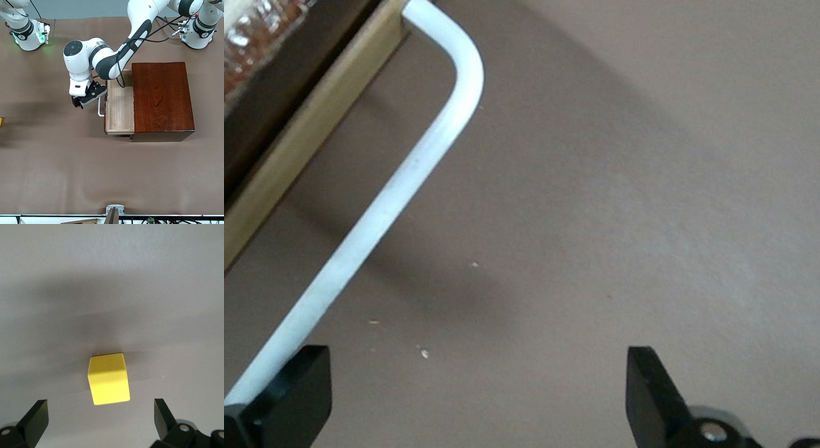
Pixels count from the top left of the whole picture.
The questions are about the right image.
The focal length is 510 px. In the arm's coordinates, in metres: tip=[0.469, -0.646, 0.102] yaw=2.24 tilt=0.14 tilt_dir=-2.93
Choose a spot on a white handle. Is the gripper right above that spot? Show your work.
White handle: pixel (402, 187)
Spot straight below the gripper: (477, 304)
Offset right in the picture ≈ -0.017 m
Offset up in the picture ≈ 0.059 m
Picture right, in the arm's axes = (cos(yaw), sin(yaw)) = (cos(2.24), sin(2.24)) = (-0.620, 0.784)
Picture up, in the arm's axes = (-sin(yaw), cos(yaw)) = (-0.784, -0.620)
Move = offset right * picture right + offset up * picture up = -0.017 * (-0.620, 0.784) + 0.059 * (-0.784, -0.620) = (-0.036, -0.050) m
Goal = tip + move = (0.469, -0.646) + (-0.036, -0.050) = (0.433, -0.696) m
Distance to move = sqrt((-0.036)^2 + (-0.050)^2) = 0.062 m
Lined up (within 0.02 m)? 0.062 >= 0.02, so no
